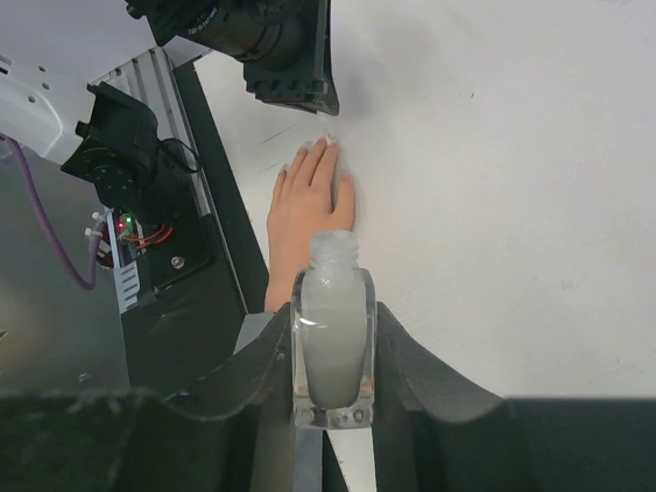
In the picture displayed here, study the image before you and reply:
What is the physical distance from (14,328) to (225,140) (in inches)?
12.78

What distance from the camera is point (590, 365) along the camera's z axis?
1.088ft

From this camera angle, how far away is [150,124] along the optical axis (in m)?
0.446

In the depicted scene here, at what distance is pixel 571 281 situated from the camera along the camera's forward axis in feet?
1.193

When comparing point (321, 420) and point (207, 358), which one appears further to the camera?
point (207, 358)

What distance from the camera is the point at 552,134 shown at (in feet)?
1.417

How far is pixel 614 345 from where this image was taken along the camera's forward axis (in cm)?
33.2

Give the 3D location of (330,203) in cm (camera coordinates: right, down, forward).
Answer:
(0.2, -4.1, 44.4)

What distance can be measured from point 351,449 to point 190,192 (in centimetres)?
32.5

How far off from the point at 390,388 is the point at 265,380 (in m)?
0.023

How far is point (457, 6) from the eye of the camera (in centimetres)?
55.2

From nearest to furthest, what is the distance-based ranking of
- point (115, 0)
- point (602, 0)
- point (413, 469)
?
1. point (413, 469)
2. point (602, 0)
3. point (115, 0)

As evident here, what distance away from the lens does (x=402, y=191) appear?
45.3cm

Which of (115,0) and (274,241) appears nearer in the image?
(274,241)

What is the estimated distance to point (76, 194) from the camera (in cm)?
59.8

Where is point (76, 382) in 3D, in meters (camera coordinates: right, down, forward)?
(-0.255, 0.139, 0.459)

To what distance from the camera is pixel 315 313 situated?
114 mm

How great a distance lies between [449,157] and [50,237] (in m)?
0.484

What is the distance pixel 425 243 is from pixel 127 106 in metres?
0.303

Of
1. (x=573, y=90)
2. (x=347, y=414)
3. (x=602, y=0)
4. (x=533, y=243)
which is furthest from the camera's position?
(x=602, y=0)

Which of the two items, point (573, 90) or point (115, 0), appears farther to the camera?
point (115, 0)

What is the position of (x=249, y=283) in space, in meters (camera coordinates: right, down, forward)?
(-0.079, 0.038, 0.461)

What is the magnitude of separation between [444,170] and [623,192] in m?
0.157
